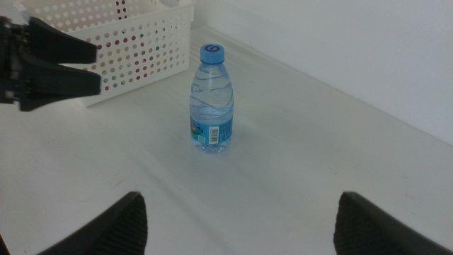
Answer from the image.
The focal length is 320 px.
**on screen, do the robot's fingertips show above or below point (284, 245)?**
Above.

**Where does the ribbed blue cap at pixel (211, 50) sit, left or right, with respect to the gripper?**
Left.

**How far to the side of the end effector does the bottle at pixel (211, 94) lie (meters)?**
Left by 0.028m.

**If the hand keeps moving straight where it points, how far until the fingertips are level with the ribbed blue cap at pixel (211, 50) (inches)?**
12.6in.

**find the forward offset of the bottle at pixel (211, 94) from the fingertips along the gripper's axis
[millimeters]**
320mm.

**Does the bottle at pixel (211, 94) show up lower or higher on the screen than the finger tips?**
Higher.

